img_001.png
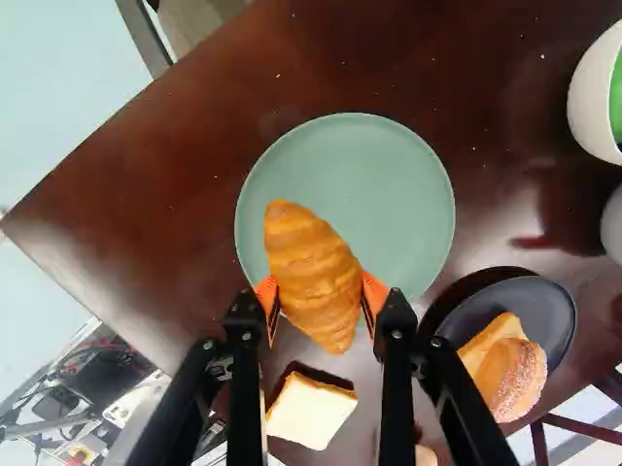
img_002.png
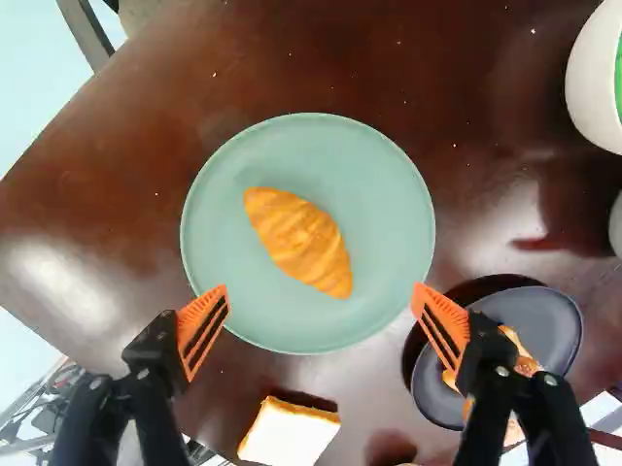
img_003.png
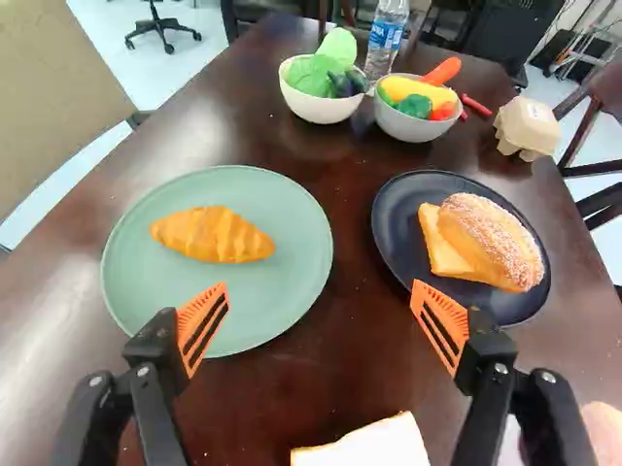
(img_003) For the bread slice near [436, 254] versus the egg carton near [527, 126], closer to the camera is the bread slice.
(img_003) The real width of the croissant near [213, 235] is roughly 0.07 meters.
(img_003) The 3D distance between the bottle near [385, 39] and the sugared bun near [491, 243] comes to 0.44 meters.
